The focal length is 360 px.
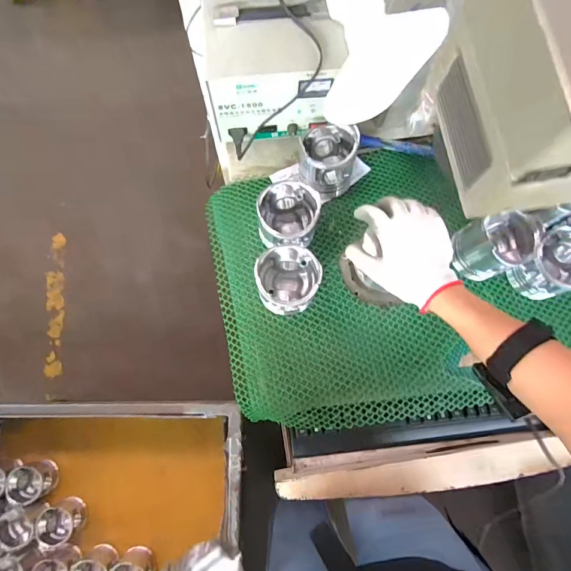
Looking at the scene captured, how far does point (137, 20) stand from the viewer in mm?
1714

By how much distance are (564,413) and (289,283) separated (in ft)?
1.18

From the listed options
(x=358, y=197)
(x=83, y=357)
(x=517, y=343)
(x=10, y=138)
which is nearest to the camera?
(x=517, y=343)

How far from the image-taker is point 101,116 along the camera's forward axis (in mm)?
1650

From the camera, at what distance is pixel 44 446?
90.9 cm

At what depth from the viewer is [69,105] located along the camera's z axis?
1710 mm

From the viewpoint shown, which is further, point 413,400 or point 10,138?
point 10,138

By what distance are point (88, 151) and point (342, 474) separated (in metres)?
1.68

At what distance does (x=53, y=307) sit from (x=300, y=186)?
3.806ft

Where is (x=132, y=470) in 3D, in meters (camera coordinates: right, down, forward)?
(-0.407, 0.495, 0.921)

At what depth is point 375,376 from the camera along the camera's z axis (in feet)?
1.79

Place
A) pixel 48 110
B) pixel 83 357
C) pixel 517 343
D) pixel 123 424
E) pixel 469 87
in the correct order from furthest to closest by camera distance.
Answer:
pixel 48 110 → pixel 83 357 → pixel 123 424 → pixel 517 343 → pixel 469 87

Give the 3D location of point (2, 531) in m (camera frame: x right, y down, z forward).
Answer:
(-0.668, 0.581, 0.794)

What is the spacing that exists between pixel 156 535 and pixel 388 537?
0.63 meters

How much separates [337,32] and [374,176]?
21.5 cm

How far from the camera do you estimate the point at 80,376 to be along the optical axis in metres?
1.30

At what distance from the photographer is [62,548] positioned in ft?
2.66

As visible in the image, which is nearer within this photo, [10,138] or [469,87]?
[469,87]

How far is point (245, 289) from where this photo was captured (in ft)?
1.90

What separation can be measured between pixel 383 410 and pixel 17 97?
6.624 ft

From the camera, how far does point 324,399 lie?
0.54 meters

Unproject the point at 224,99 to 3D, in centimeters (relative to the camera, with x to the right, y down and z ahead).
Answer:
(-9.4, -27.9, 56.4)

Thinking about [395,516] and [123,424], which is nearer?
[395,516]
